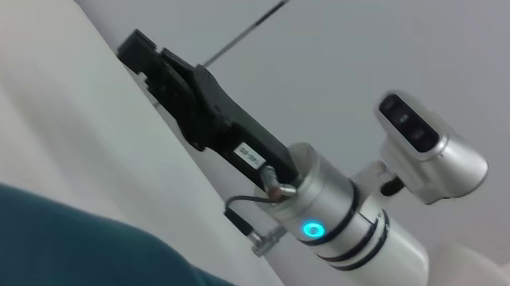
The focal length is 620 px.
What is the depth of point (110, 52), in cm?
78.7
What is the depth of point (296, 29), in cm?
73.2
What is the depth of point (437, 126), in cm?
47.1
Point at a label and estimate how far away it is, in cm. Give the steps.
Pixel: (252, 158)
Opposite edges: (238, 146), (260, 165)
Size in the image = √((260 − 238)² + (165 − 146)²) = 29 px
Physical size ≈ 2.4 cm
Distance = focal length × physical size / size in the image = 620 × 2.4 / 29 = 51.3 cm
